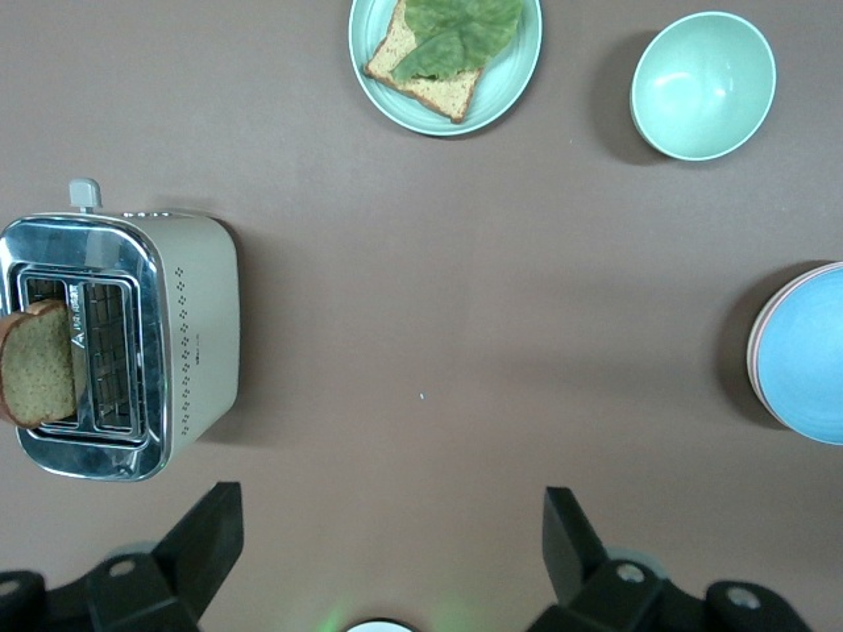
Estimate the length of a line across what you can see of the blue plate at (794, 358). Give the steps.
Actual size ≈ 17.2 cm
Opposite edges: (795, 279), (795, 431)
Apparent size = 431 - 279 = 152 px
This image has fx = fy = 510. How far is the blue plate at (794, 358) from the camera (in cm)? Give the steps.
Distance from the camera = focal length * actual size / apparent size = 510 * 17.2 / 152 = 57.7 cm
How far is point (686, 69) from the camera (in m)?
0.525
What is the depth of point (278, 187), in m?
0.589
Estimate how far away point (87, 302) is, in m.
0.447
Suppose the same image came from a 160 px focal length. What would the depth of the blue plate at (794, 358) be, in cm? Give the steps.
Distance from the camera = focal length * actual size / apparent size = 160 * 17.2 / 152 = 18.1 cm
